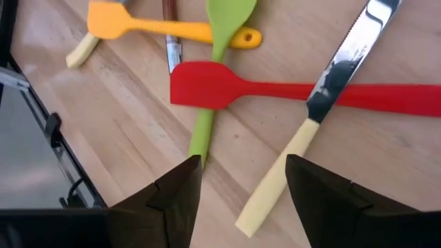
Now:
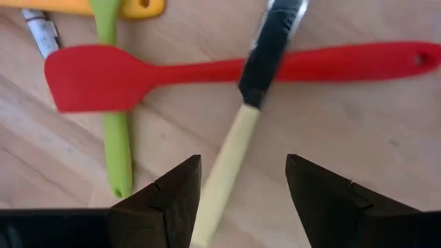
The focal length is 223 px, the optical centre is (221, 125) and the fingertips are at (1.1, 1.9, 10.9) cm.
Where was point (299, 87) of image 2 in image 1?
[357, 113]
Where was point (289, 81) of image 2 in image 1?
[349, 106]
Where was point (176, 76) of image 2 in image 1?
[260, 90]
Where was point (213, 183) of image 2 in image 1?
[267, 182]
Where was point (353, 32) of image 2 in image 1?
[411, 75]
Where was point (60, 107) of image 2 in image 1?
[171, 100]
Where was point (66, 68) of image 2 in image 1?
[185, 74]
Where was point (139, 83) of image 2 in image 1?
[232, 91]
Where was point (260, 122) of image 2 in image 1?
[318, 135]
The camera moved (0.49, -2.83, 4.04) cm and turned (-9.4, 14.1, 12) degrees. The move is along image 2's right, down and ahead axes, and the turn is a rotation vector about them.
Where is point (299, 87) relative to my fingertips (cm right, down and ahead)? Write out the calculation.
Match in image 1: (357, 113)
Lens distortion: small
Without the rotation = (357, 113) rotated by (9.4, -14.1, -12) degrees = (285, 58)
Disparity in y = 58 - 87 = -29 px
Pixels from centre = 58 - 125 = -67 px
Depth = (focal length · move down - pixels from centre · move ahead) / disparity = (223 · (-2.83) - (-67) · 4.04) / (-29) = (-631.09 - (-270.68)) / (-29) = -360.41 / (-29) = 12.4 cm
Right of the camera = (x - centre x) · depth / focal length = (299 - 221) · 12.4 / 223 = 4.3 cm
Down from the camera = (y - centre y) · depth / focal length = (87 - 125) · 12.4 / 223 = -2.1 cm
Offset = (right, down, depth) - fingertips = (4.3, -2.1, 12.4) - (1.1, 1.9, 10.9) = (3.2, -4.0, 1.5) cm
Is that point where the fingertips would close? no
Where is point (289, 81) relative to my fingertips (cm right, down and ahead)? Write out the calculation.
Match in image 1: (349, 106)
Lens distortion: small
Without the rotation = (349, 106) rotated by (9.4, -14.1, -12) degrees = (277, 53)
Disparity in y = 53 - 81 = -28 px
Pixels from centre = 53 - 125 = -72 px
Depth = (focal length · move down - pixels from centre · move ahead) / disparity = (223 · (-2.83) - (-72) · 4.04) / (-28) = (-631.09 - (-290.88)) / (-28) = -340.21 / (-28) = 12.2 cm
Right of the camera = (x - centre x) · depth / focal length = (289 - 221) · 12.2 / 223 = 3.7 cm
Down from the camera = (y - centre y) · depth / focal length = (81 - 125) · 12.2 / 223 = -2.4 cm
Offset = (right, down, depth) - fingertips = (3.7, -2.4, 12.2) - (1.1, 1.9, 10.9) = (2.6, -4.3, 1.3) cm
Is that point where the fingertips would close? no
